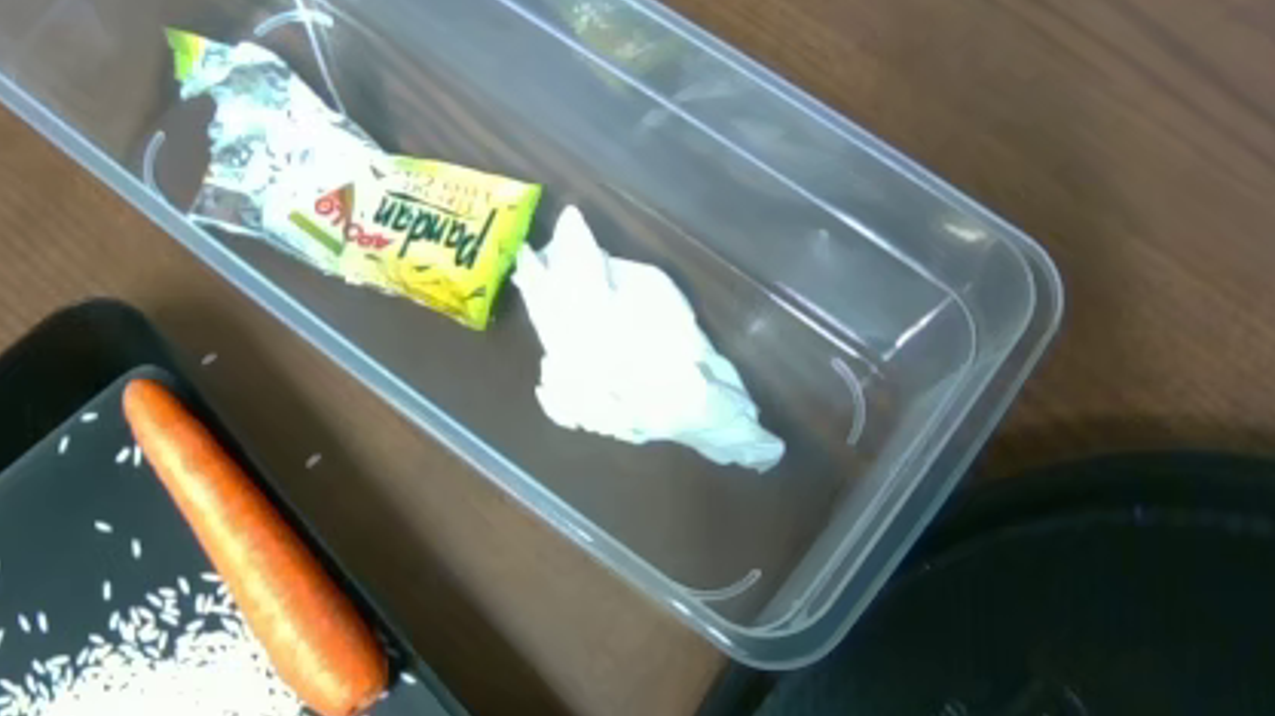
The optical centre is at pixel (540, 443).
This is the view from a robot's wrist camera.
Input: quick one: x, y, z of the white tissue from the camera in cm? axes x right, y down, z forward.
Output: (3.1, -1.8, 31.5)
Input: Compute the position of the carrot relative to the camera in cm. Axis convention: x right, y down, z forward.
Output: (-7.3, 5.7, 31.0)
